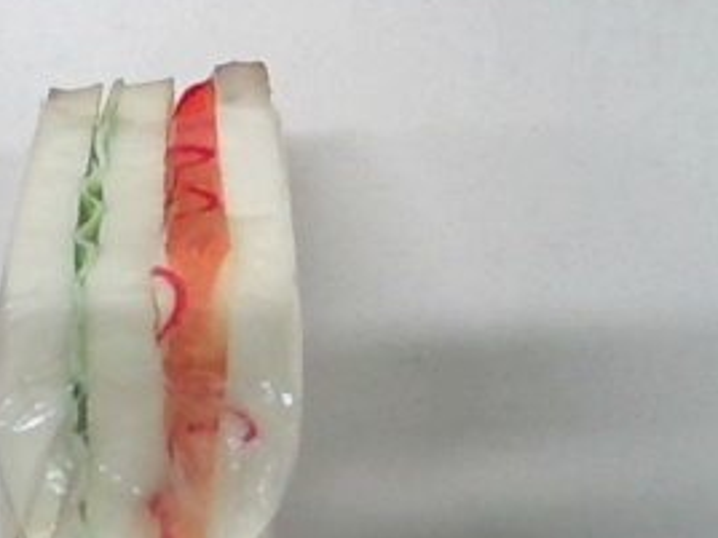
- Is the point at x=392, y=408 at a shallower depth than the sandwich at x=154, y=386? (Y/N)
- N
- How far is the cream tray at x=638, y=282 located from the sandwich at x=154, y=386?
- about 18.0 cm
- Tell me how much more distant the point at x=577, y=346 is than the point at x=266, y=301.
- about 13.2 cm
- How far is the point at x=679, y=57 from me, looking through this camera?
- about 29.2 cm
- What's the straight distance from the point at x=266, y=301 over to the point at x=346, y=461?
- about 13.6 cm
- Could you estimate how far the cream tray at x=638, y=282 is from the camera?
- about 29.6 cm
